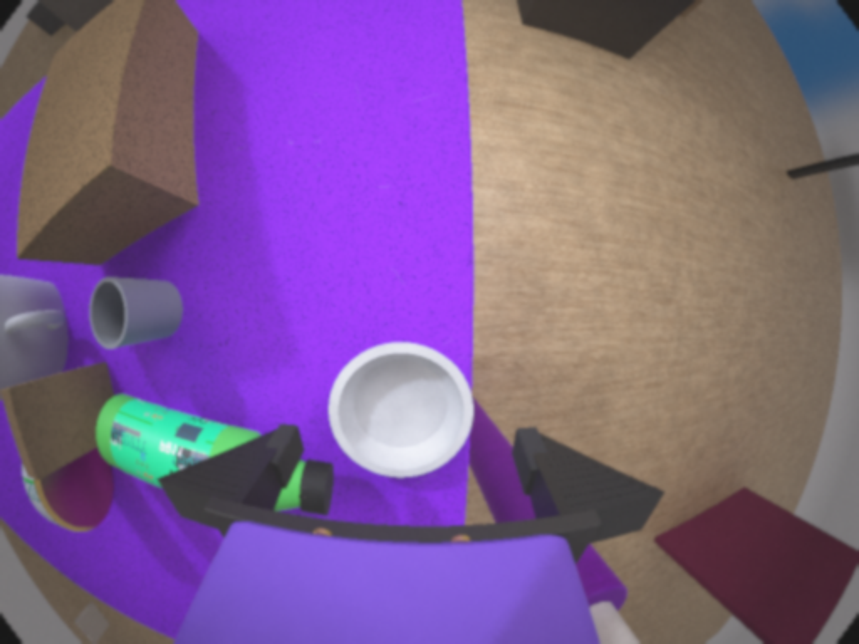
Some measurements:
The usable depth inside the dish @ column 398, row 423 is 1.5 cm.
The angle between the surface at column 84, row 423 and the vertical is 0°.
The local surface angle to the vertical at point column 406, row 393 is 90°.
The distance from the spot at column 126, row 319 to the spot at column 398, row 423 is 15.6 cm.
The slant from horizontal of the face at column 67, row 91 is 0°.
